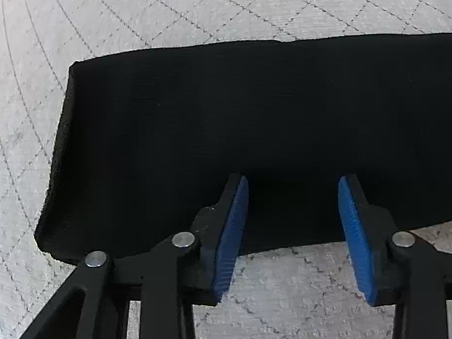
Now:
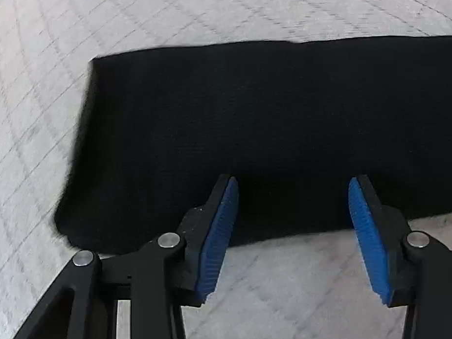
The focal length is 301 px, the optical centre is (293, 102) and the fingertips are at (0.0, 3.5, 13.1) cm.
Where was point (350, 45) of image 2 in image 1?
[344, 43]
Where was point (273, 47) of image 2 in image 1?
[261, 46]
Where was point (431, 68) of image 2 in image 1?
[426, 71]
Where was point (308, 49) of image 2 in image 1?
[301, 48]
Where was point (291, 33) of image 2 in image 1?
[280, 31]
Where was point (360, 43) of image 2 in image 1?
[354, 41]
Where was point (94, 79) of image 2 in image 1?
[74, 86]
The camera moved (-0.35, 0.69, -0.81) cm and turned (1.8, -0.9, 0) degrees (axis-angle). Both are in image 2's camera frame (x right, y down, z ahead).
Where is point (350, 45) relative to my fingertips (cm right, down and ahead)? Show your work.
In image 1: (344, 43)
Lens distortion: small
With the camera's turn undone = (344, 43) rotated by (-1.8, 0.9, 0) degrees = (349, 53)
Parallax in y = 53 − 45 = 8 px, too small to triangulate
Depth by eye ≈ 16.6 cm
Right of the camera ≈ 3.3 cm
Down from the camera ≈ -3.2 cm
Offset = (right, down, depth) − fingertips = (3.3, -3.2, 16.6) − (0.0, 3.5, 13.1) = (3.3, -6.7, 3.5) cm
Would the fingertips close on that exact spot? no
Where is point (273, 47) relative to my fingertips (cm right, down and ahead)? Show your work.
In image 1: (261, 46)
Lens distortion: small
With the camera's turn undone = (261, 46) rotated by (-1.8, 0.9, 0) degrees = (266, 56)
Parallax in y = 56 − 47 = 9 px, too small to triangulate
Depth by eye ≈ 16.0 cm
Right of the camera = (x − centre x) × depth ÷ focal length = (273 − 293) × 16.0 ÷ 301 = -1.1 cm
Down from the camera = (y − centre y) × depth ÷ focal length = (47 − 102) × 16.0 ÷ 301 = -2.9 cm
Offset = (right, down, depth) − fingertips = (-1.1, -2.9, 16.0) − (0.0, 3.5, 13.1) = (-1.1, -6.4, 2.9) cm
Would the fingertips close on that exact spot? no
